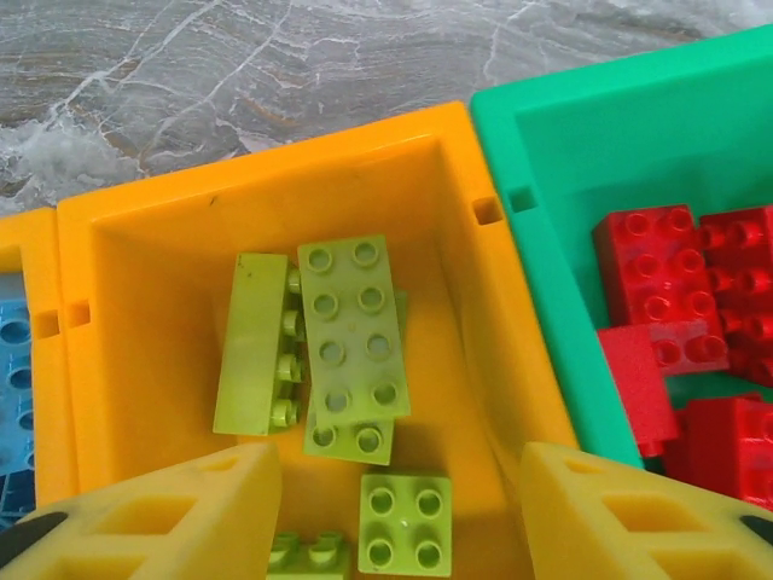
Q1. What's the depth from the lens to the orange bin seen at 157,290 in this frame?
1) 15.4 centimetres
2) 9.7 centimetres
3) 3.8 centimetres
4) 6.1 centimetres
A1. 1

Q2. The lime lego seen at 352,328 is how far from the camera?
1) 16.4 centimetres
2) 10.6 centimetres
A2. 1

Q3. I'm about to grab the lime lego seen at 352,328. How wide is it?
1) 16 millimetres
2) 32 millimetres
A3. 2

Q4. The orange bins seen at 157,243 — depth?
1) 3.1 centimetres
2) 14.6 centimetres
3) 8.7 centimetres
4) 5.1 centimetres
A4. 2

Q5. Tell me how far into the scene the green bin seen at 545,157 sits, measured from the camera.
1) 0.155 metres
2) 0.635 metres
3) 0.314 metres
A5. 1

